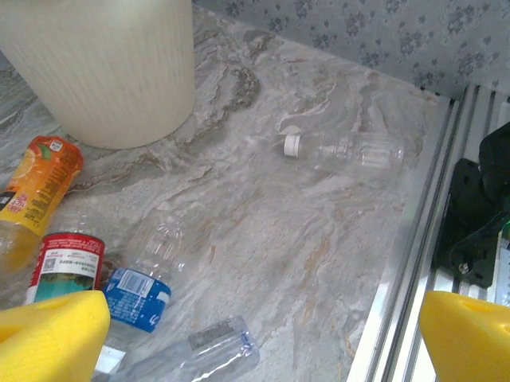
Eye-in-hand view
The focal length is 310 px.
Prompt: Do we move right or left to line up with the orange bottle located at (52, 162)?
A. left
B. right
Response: A

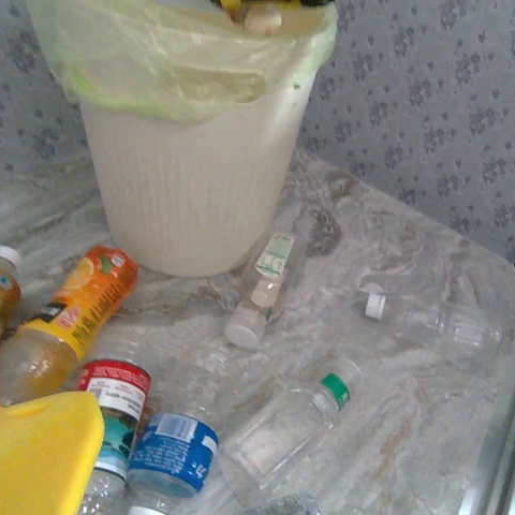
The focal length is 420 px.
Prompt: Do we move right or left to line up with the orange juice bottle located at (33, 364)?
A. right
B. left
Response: B

